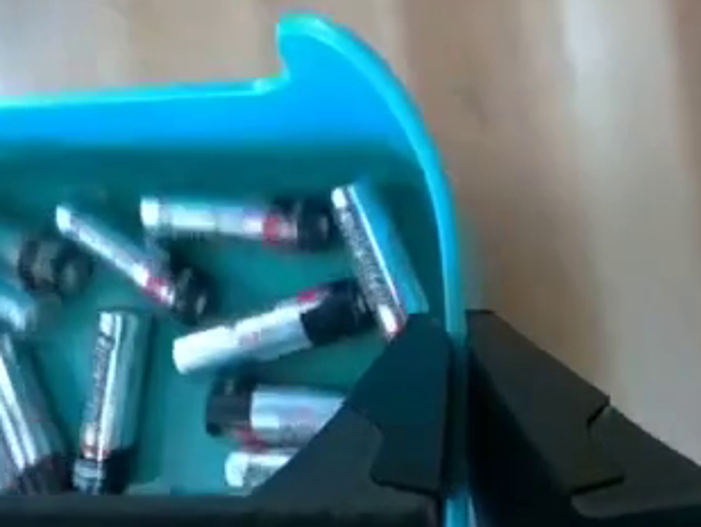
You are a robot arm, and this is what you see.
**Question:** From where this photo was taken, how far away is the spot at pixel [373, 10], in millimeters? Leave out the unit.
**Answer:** 207

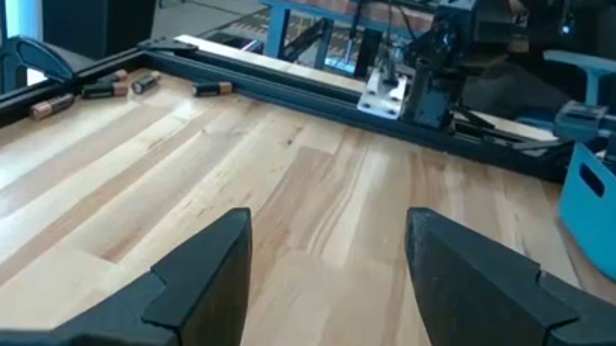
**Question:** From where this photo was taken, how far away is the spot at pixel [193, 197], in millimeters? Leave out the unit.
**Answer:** 383

